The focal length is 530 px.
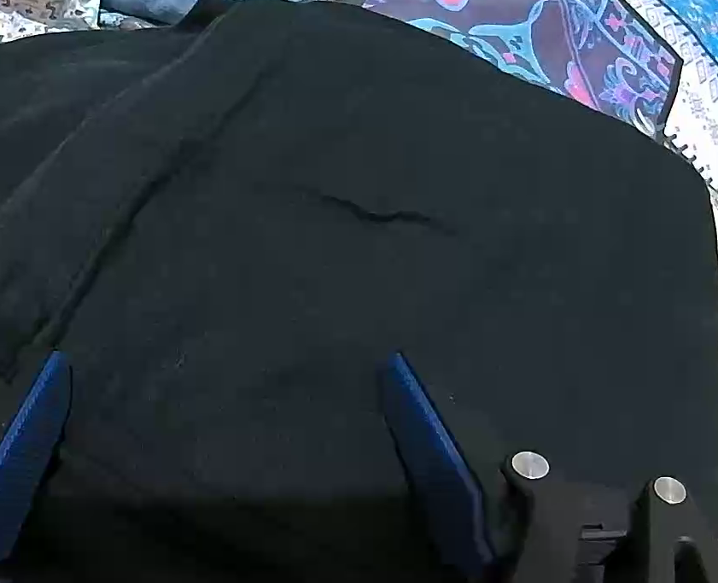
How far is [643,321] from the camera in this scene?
145mm

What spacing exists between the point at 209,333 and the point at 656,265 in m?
0.141

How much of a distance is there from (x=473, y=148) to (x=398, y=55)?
49 millimetres

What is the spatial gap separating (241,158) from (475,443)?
10.3 cm

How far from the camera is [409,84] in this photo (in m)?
0.172

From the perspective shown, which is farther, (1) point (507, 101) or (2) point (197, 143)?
(1) point (507, 101)

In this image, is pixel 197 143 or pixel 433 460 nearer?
pixel 433 460

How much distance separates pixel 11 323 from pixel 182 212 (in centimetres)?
5.6

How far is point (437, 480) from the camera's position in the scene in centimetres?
8.8

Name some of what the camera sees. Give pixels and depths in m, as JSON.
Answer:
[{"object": "pants", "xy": [323, 261], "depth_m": 0.134}]

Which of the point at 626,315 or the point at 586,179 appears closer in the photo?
the point at 626,315

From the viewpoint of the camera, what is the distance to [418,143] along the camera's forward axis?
15.9cm

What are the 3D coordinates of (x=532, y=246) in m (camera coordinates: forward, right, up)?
(0.149, 0.051, 0.012)

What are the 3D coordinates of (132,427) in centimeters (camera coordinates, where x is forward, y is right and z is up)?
(10.8, -4.9, -3.2)

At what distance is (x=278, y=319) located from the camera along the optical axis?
0.125 metres

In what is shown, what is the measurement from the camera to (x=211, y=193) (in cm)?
14.0

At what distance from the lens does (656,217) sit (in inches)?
6.51

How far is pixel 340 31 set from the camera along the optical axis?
0.181 metres
